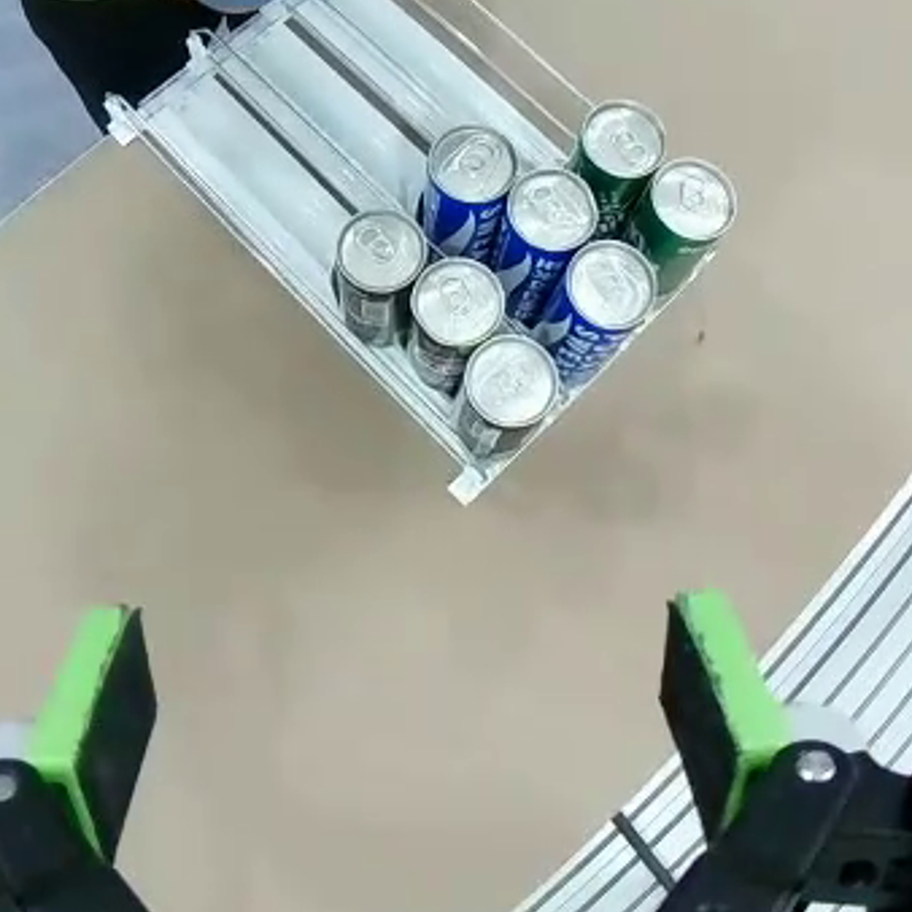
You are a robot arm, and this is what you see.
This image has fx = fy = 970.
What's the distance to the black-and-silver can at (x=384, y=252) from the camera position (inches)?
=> around 21.5 in
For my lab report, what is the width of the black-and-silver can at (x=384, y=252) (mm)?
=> around 45 mm
